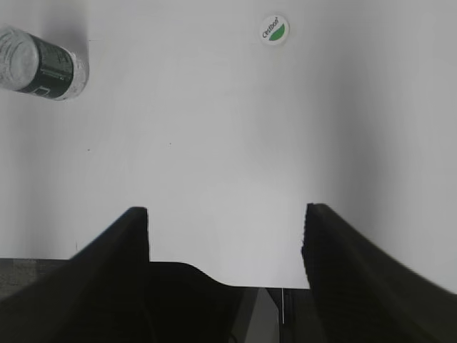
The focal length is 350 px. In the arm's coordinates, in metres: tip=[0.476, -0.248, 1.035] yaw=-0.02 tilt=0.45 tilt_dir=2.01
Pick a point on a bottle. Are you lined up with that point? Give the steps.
Bottle: pixel (37, 67)
Going straight down, the gripper lands at: (273, 176)
Error right in the image ≈ -0.215 m
Error up in the image ≈ 0.106 m
Image right, in the arm's axes = (cos(yaw), sin(yaw)) = (cos(-0.02), sin(-0.02)) = (1.000, -0.020)
Image up, in the arm's axes = (-sin(yaw), cos(yaw)) = (0.020, 1.000)
Move = error right * image right + error up * image up = -0.215 * (1.000, -0.020) + 0.106 * (0.020, 1.000) = (-0.213, 0.110) m
Target = tip + move = (0.476, -0.248) + (-0.213, 0.110) = (0.263, -0.138) m
Distance to move = sqrt((-0.213)^2 + 0.110^2) = 0.240 m
Lined up (within 0.02 m)? 0.240 >= 0.02, so no
